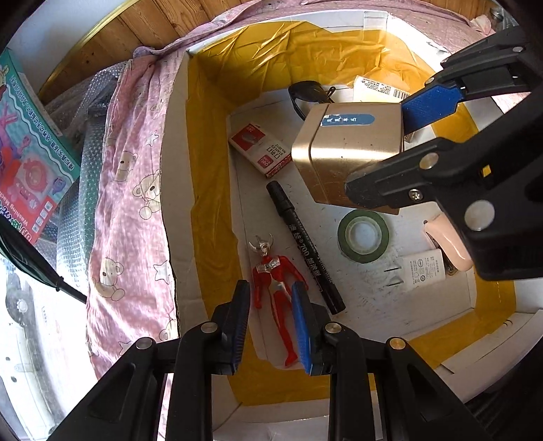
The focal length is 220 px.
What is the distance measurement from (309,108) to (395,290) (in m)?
0.21

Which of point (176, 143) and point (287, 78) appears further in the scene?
point (287, 78)

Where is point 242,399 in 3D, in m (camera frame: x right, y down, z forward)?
(-0.018, 0.112, 0.100)

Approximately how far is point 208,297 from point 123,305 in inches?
6.74

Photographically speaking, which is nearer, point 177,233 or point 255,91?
point 177,233

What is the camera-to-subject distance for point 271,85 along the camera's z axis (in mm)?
223

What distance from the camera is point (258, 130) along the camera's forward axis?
0.23 metres

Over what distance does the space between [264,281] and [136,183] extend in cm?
21.6

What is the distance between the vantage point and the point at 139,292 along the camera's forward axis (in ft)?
0.70

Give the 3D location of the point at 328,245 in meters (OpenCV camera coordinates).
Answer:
(0.052, 0.022, 0.189)

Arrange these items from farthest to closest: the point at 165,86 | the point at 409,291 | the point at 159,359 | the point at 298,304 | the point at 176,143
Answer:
1. the point at 165,86
2. the point at 409,291
3. the point at 176,143
4. the point at 298,304
5. the point at 159,359

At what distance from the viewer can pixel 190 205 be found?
0.13 metres

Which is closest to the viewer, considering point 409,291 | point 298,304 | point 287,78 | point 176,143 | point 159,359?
point 159,359

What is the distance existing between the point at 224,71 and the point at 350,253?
227 millimetres

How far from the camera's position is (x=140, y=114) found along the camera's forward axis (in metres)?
0.33

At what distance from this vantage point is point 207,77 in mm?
192

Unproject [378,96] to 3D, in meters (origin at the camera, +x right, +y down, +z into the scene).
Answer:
(0.105, -0.124, 0.167)

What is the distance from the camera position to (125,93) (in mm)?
316

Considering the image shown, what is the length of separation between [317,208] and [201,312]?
14.0cm

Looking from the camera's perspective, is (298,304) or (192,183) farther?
(192,183)

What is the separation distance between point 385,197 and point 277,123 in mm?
200

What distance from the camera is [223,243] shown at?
6.31 inches

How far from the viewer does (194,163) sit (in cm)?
14.7
